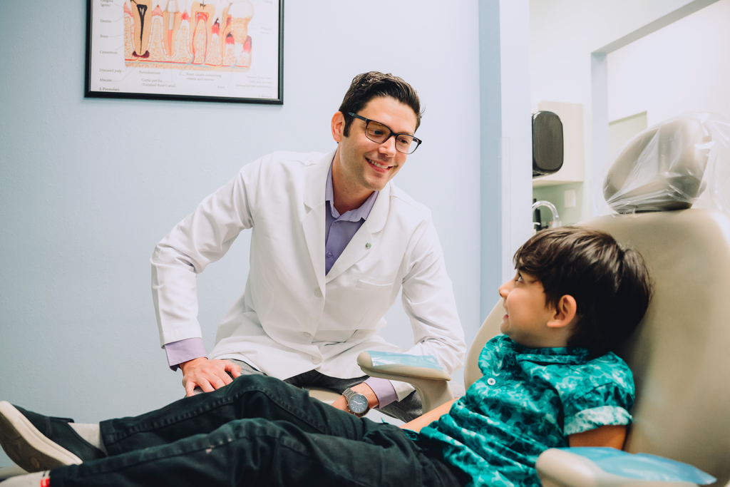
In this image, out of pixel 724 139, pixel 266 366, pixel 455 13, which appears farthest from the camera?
pixel 455 13

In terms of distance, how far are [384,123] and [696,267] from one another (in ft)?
2.67

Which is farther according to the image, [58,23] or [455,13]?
[455,13]

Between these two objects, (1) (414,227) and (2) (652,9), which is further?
(2) (652,9)

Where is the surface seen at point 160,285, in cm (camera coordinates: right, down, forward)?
(-51, 11, 117)

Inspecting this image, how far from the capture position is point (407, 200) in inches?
58.9

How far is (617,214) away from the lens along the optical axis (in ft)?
2.92

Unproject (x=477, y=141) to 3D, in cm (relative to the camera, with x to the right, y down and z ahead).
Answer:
(49, -45, 204)

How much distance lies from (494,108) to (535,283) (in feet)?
4.27

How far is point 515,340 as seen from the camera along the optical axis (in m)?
0.88

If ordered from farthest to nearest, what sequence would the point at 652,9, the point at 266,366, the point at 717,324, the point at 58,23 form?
the point at 652,9, the point at 58,23, the point at 266,366, the point at 717,324

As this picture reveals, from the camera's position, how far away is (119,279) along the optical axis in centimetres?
173

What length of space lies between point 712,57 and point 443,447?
12.0ft

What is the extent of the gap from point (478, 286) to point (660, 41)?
2.93m

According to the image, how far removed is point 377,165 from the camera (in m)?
1.29

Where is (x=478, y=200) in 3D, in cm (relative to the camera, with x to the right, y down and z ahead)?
(50, -19, 204)

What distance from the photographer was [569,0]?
139 inches

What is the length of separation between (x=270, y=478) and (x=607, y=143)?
350cm

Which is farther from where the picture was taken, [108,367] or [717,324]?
[108,367]

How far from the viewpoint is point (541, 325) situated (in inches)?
32.9

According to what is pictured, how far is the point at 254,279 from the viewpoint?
4.58 ft

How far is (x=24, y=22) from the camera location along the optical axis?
167cm

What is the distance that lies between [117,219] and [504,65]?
1.63 metres
